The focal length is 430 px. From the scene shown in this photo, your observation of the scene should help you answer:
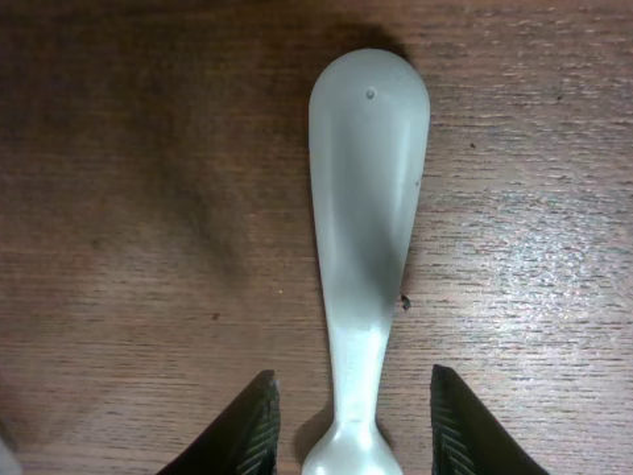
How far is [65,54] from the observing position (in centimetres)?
8.4

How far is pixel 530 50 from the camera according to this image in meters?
0.074

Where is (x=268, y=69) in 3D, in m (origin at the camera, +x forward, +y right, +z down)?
(0.081, -0.009, -0.032)

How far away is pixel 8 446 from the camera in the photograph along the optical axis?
0.527ft

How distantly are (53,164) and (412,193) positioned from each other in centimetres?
7.8

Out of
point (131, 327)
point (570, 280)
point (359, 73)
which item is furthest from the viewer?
point (131, 327)

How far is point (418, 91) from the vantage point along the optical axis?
0.077 m

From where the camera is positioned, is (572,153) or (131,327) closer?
(572,153)

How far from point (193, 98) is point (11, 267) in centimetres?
7.1

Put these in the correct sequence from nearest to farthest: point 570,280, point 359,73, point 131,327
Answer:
1. point 359,73
2. point 570,280
3. point 131,327

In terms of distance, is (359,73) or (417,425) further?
(417,425)

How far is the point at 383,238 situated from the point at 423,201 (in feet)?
0.041

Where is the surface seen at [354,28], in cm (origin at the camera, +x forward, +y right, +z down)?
(7.6, 0.7, -3.7)

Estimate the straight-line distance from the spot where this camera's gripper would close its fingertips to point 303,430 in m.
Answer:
0.055

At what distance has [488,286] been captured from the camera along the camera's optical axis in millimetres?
102

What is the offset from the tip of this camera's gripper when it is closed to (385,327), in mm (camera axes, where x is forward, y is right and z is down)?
(11, 12, -12)

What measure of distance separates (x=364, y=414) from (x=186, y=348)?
5.5cm

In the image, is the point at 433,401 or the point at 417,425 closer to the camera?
the point at 433,401

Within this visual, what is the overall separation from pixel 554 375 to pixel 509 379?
0.012 meters

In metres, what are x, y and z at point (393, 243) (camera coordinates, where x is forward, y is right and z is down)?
(0.092, 0.017, 0.001)

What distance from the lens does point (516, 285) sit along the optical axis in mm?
101

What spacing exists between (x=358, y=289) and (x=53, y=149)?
73mm

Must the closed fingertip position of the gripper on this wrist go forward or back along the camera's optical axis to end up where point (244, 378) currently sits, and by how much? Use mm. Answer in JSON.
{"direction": "forward", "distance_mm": 34}

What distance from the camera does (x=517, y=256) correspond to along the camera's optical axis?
9.7cm

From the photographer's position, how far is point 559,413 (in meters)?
0.124

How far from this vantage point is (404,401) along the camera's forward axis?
0.128m

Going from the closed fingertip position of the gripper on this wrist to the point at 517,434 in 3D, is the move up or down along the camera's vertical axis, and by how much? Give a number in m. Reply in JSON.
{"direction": "down", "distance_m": 0.028}
